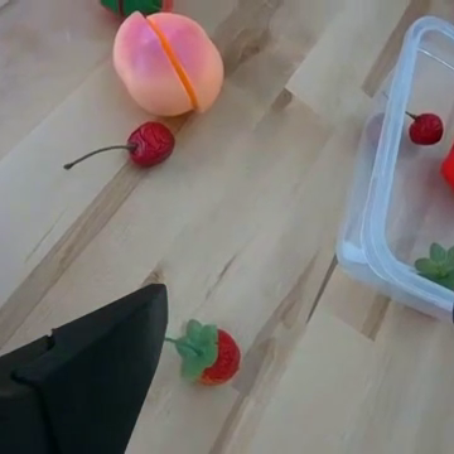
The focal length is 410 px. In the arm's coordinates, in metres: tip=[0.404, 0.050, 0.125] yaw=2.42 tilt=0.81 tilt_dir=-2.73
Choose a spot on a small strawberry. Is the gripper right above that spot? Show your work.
Small strawberry: at (209, 356)
Spot straight below the gripper: (215, 340)
Gap right in the image ≈ -0.003 m
Gap up in the image ≈ -0.008 m
Image right, in the arm's axes = (cos(yaw), sin(yaw)) = (cos(2.42), sin(2.42)) = (-0.751, 0.661)
Image up, in the arm's axes = (-sin(yaw), cos(yaw)) = (-0.661, -0.751)
Move = gap right × image right + gap up × image up = -0.003 × (-0.751, 0.661) + (-0.008) × (-0.661, -0.751) = (0.008, 0.004) m
Goal = tip + move = (0.404, 0.050) + (0.008, 0.004) = (0.412, 0.054) m
Length of the move = √(0.008² + 0.004²) = 0.009 m
Lined up (within 0.02 m)? 0.009 < 0.02, so yes
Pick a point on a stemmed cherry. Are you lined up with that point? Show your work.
Stemmed cherry: at (149, 143)
Spot straight below the gripper: (215, 340)
Gap right in the image ≈ -0.040 m
Gap up in the image ≈ 0.095 m
Image right, in the arm's axes = (cos(yaw), sin(yaw)) = (cos(2.42), sin(2.42)) = (-0.751, 0.661)
Image up, in the arm's axes = (-sin(yaw), cos(yaw)) = (-0.661, -0.751)
Move = gap right × image right + gap up × image up = -0.040 × (-0.751, 0.661) + 0.095 × (-0.661, -0.751) = (-0.033, -0.098) m
Goal = tip + move = (0.404, 0.050) + (-0.033, -0.098) = (0.371, -0.048) m
Length of the move = √((-0.033)² + (-0.098)²) = 0.103 m
Lined up (within 0.02 m)? 0.103 ≥ 0.02, so no
